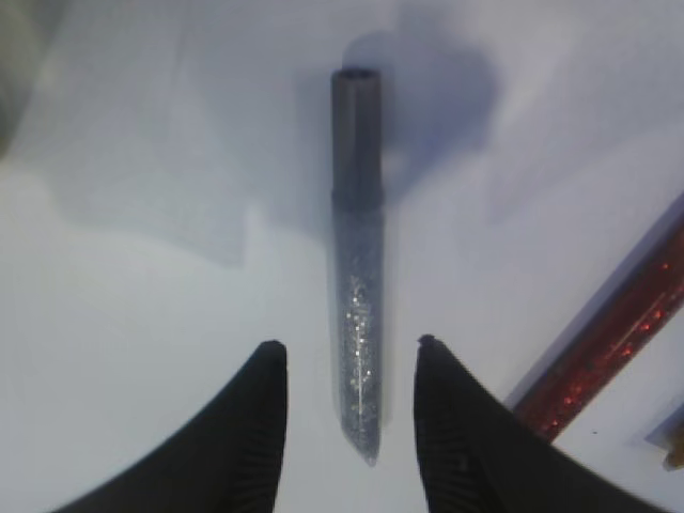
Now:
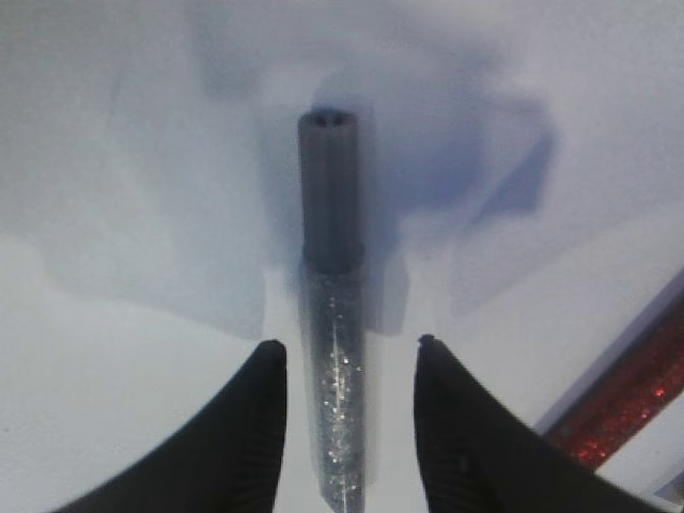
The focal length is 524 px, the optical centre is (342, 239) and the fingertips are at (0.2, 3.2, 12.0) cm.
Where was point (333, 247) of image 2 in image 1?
[358, 186]
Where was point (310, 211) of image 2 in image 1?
[339, 154]
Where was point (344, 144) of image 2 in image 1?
[370, 95]
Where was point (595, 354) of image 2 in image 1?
[599, 283]
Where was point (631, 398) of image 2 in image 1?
[619, 334]
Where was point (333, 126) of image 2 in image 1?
[361, 79]
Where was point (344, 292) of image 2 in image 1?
[366, 229]
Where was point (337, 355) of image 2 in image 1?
[359, 289]
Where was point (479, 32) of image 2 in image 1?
out of view
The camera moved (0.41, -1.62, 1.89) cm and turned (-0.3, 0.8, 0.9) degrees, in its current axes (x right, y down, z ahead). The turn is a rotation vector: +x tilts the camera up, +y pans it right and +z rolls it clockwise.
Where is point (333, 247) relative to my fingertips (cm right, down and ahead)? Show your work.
Same point in image 1: (358, 186)
Lens distortion: small
With the camera's turn undone = (358, 186) rotated by (0.3, -0.8, -0.9) degrees = (350, 183)
Shift in y = 183 - 247 = -64 px
Pixels from centre = 183 - 239 = -56 px
Depth = (focal length * move down - pixels from centre * move ahead) / shift = (524 * (-1.62) - (-56) * 1.89) / (-64) = (-848.88 - (-105.84)) / (-64) = -743.04 / (-64) = 11.6 cm
Right of the camera = (x - centre x) * depth / focal length = (333 - 342) * 11.6 / 524 = -0.2 cm
Down from the camera = (y - centre y) * depth / focal length = (247 - 239) * 11.6 / 524 = 0.2 cm
Offset = (right, down, depth) - fingertips = (-0.2, 0.2, 11.6) - (0.2, 3.2, 12.0) = (-0.4, -3.0, -0.4) cm
Between the fingers? no
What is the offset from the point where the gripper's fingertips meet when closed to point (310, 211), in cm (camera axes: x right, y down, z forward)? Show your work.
Same point in image 1: (339, 154)
Lens distortion: small
With the camera's turn undone = (339, 154) rotated by (0.3, -0.8, -0.9) degrees = (330, 151)
Shift in y = 151 - 211 = -60 px
Pixels from centre = 151 - 239 = -88 px
Depth = (focal length * move down - pixels from centre * move ahead) / shift = (524 * (-1.62) - (-88) * 1.89) / (-60) = (-848.88 - (-166.32)) / (-60) = -682.56 / (-60) = 11.4 cm
Right of the camera = (x - centre x) * depth / focal length = (310 - 342) * 11.4 / 524 = -0.7 cm
Down from the camera = (y - centre y) * depth / focal length = (211 - 239) * 11.4 / 524 = -0.6 cm
Offset = (right, down, depth) - fingertips = (-0.7, -0.6, 11.4) - (0.2, 3.2, 12.0) = (-0.9, -3.8, -0.6) cm
Between the fingers? no
